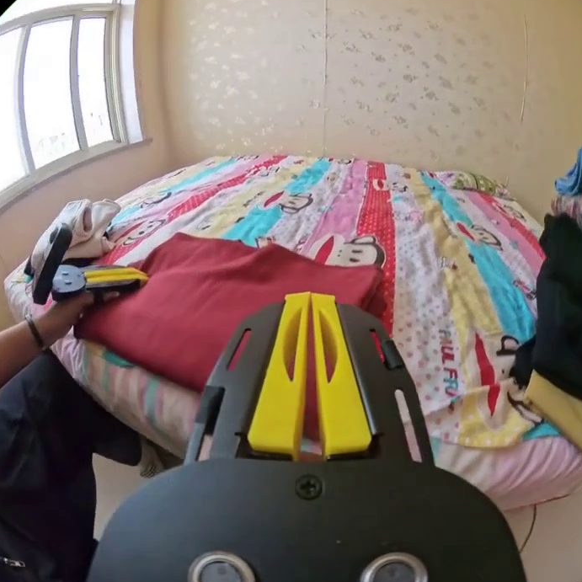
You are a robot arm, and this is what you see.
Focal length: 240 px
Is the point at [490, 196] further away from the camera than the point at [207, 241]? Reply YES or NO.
YES
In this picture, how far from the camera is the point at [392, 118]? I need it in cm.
Approximately 124.7 centimeters
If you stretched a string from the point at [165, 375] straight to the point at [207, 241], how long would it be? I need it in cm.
Approximately 35.2 centimeters
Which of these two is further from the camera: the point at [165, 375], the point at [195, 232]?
The point at [195, 232]
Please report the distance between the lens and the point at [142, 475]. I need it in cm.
Approximately 58.4 centimeters
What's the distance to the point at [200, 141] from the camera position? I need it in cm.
Approximately 170.7 centimeters
